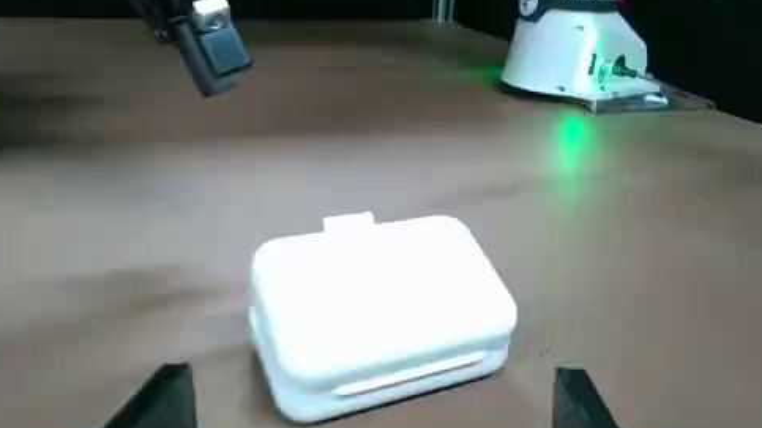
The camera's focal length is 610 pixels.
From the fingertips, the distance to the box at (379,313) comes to 9.5 cm.
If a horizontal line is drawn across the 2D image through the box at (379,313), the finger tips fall below it.
